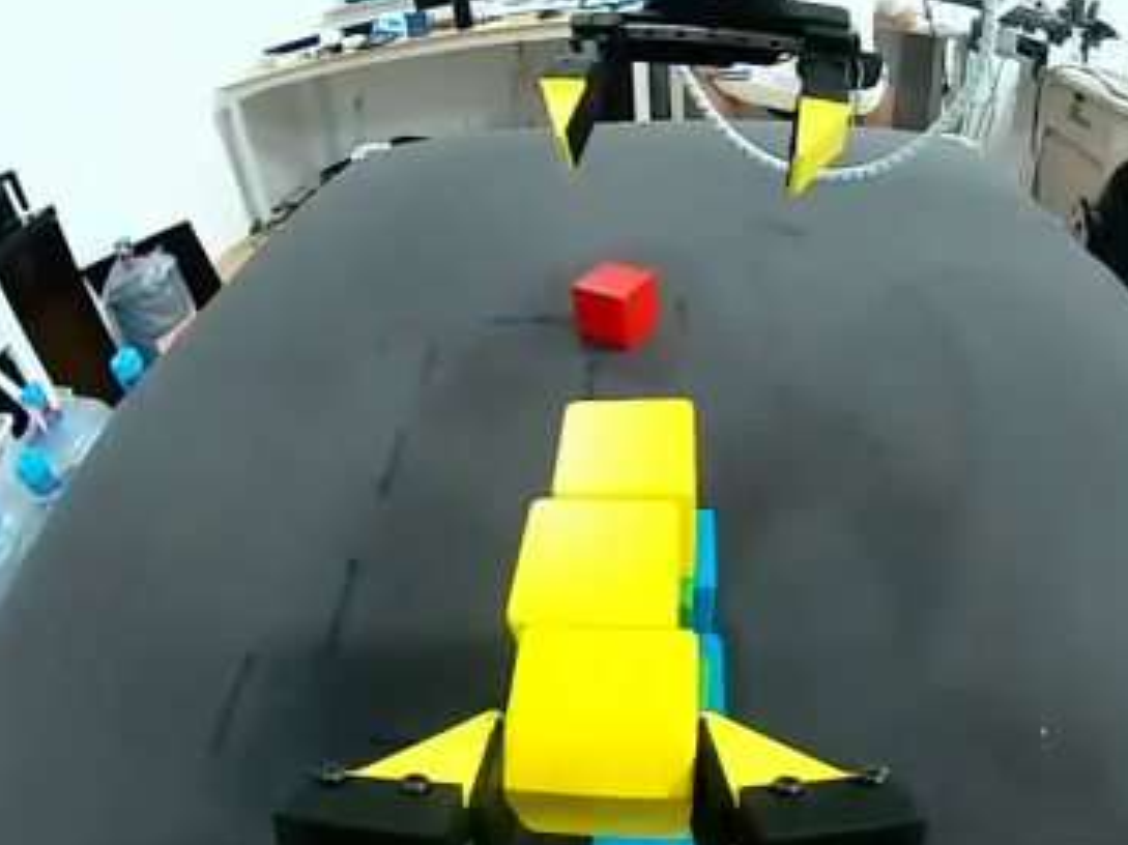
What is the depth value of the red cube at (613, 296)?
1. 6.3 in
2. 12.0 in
2
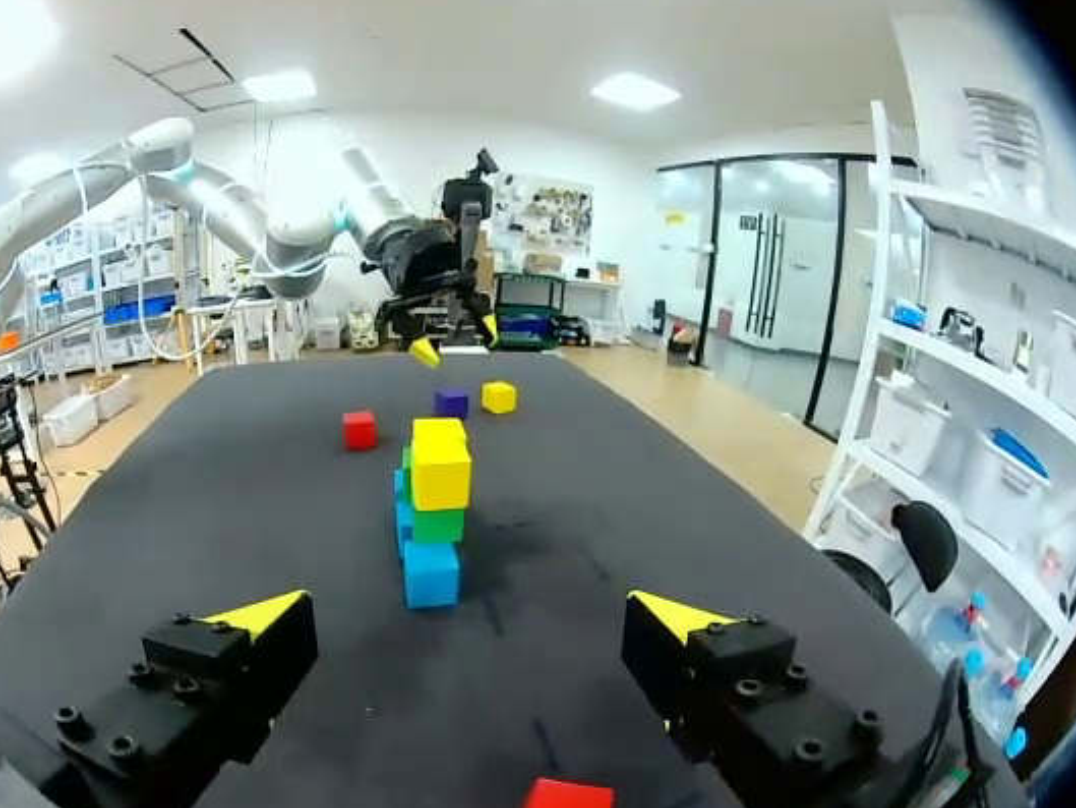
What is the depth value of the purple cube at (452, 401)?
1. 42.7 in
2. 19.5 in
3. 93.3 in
2
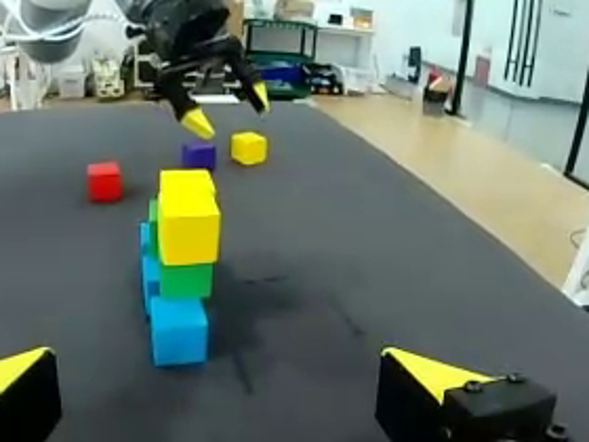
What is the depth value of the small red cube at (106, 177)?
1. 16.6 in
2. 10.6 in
1
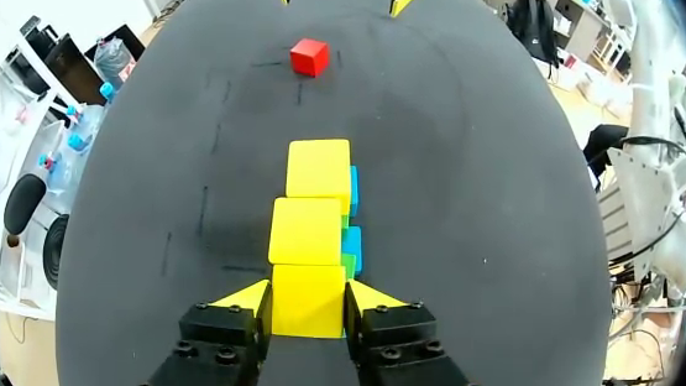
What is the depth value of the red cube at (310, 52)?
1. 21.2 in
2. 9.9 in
2
